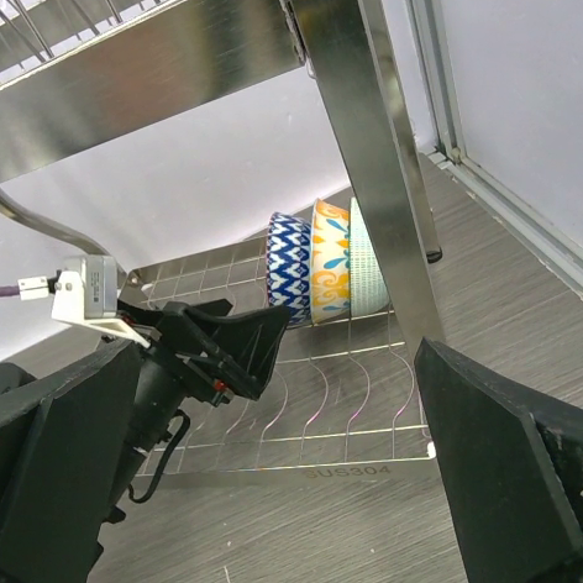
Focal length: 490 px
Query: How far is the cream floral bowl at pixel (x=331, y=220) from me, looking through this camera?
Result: 42.5 centimeters
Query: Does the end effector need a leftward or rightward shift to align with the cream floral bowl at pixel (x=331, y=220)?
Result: right
